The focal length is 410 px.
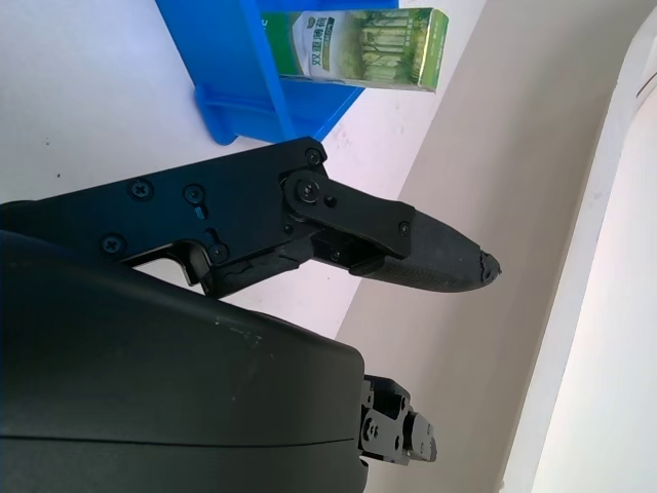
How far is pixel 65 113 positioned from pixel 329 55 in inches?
5.22

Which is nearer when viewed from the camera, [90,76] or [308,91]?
[90,76]

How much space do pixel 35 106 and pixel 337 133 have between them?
0.855 ft

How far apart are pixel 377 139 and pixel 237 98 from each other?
0.27 m

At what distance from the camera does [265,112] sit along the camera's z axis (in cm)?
21.7

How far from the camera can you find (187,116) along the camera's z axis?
248 mm

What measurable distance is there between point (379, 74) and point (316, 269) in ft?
0.91

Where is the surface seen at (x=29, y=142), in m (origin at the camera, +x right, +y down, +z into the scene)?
(-0.140, -0.048, 0.182)

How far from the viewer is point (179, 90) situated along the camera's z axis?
0.786 ft

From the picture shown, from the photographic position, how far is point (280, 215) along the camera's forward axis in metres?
0.08

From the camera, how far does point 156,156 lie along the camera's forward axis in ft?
0.77

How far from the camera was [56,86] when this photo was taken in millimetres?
186

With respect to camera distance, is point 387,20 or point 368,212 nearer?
point 368,212

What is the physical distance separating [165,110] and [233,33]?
0.07 metres

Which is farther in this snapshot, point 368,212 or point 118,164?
point 118,164

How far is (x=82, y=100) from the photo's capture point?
19.7 cm

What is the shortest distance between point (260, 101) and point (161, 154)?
71mm

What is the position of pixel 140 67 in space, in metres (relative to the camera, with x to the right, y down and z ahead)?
(-0.106, -0.097, 0.216)

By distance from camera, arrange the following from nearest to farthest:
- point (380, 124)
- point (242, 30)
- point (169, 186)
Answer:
1. point (169, 186)
2. point (242, 30)
3. point (380, 124)

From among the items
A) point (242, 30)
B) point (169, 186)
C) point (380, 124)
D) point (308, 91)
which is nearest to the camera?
point (169, 186)

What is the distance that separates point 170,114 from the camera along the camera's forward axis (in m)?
0.24

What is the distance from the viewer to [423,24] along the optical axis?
0.18m

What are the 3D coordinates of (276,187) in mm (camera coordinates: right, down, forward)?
(-13, -12, 84)
